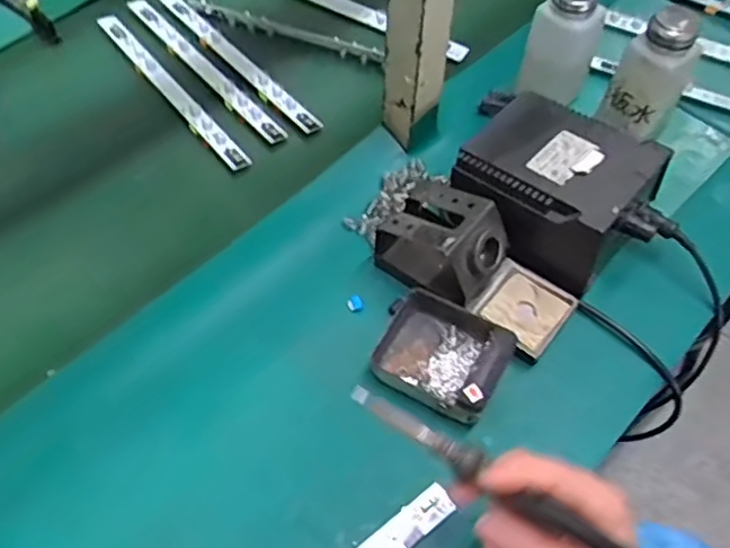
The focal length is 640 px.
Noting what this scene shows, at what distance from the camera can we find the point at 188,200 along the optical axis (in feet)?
2.043

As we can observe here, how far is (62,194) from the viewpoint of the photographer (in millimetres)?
625

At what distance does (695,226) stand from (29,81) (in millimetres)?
747

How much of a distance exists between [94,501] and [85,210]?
281 millimetres

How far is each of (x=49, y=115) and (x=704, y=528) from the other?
1201 millimetres

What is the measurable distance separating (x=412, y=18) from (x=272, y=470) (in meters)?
0.368

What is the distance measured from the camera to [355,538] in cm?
46.0

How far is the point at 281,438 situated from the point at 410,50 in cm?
33.0

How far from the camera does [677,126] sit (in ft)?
2.157

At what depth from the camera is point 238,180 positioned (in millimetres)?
640

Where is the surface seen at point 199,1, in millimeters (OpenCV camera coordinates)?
(-193, -318, 754)

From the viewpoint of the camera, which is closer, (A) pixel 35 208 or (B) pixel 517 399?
(B) pixel 517 399

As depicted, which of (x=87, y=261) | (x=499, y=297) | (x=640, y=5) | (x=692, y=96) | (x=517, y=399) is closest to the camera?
(x=517, y=399)

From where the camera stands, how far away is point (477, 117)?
0.632m

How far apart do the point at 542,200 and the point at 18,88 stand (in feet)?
1.825

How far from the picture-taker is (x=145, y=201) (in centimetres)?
62.2

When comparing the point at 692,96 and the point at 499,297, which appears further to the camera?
the point at 692,96

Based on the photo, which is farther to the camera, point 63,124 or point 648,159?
point 63,124

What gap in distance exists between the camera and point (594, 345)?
518 millimetres

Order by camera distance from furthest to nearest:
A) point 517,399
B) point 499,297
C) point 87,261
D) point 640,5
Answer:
1. point 640,5
2. point 87,261
3. point 499,297
4. point 517,399

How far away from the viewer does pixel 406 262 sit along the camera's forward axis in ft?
1.831

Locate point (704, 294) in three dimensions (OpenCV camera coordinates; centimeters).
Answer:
(28.9, 1.8, 54.9)

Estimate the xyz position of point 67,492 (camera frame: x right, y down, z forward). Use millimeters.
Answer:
(-214, 157, 463)
